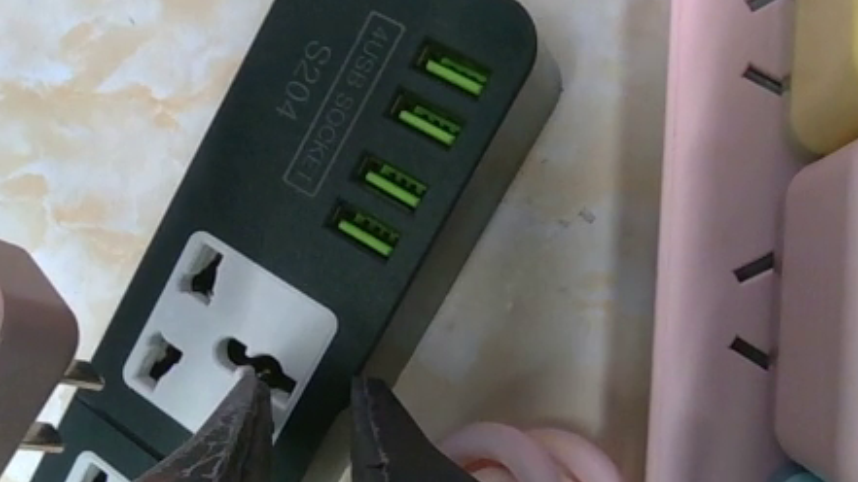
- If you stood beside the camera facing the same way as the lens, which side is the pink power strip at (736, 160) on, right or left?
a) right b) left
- a
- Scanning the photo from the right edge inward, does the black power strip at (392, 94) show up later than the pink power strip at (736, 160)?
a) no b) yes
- b
